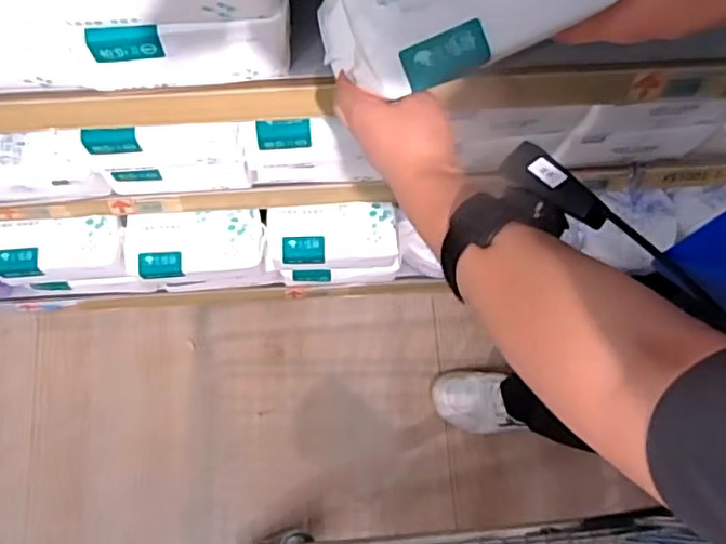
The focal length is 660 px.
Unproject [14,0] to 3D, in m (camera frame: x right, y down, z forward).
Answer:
(-0.297, -0.232, 0.538)

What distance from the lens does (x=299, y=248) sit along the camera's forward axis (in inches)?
39.58

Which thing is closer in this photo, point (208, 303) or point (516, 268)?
point (516, 268)

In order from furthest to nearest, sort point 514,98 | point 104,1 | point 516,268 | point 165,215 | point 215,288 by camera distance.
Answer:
point 215,288, point 165,215, point 514,98, point 104,1, point 516,268

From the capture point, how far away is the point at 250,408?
1.298 m

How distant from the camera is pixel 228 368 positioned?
1296 millimetres

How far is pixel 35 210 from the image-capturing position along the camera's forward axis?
0.960m

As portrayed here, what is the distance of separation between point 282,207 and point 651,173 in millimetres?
565

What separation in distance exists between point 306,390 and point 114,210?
534 millimetres

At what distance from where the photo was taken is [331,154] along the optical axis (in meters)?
0.841

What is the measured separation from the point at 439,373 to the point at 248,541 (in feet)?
1.554

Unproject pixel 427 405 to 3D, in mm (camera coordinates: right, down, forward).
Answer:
(123, 253, 1293)

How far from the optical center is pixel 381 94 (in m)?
0.488

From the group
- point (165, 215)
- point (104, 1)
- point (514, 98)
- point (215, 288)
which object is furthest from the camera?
point (215, 288)

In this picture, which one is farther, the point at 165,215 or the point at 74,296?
the point at 74,296

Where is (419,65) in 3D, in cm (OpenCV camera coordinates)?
(4.1, -15.3, 48.1)

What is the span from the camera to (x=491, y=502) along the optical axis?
49.66 inches

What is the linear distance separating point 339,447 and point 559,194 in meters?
0.974

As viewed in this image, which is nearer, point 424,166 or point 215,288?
point 424,166

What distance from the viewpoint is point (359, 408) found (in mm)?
1311

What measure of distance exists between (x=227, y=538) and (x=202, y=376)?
29.7cm

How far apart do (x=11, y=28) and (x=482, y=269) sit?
18.72 inches

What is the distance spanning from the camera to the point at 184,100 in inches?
26.94
